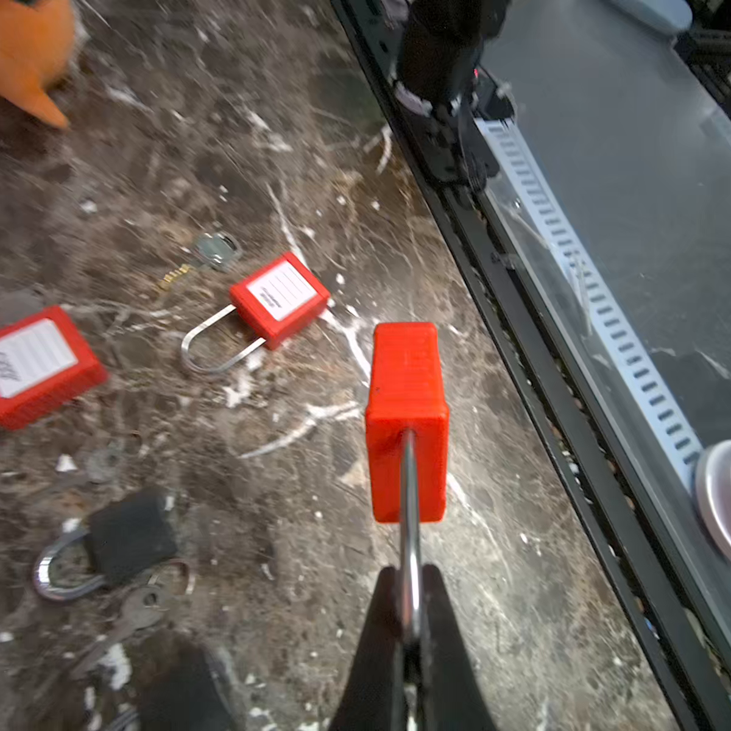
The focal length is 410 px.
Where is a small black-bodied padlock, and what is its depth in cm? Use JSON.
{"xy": [128, 536], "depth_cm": 18.4}
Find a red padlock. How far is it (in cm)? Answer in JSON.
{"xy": [279, 300], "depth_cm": 24.2}
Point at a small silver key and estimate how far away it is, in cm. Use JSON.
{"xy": [149, 600], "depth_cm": 18.5}
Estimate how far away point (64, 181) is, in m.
0.256
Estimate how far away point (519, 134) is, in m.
0.405
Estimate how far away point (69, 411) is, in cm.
20.7
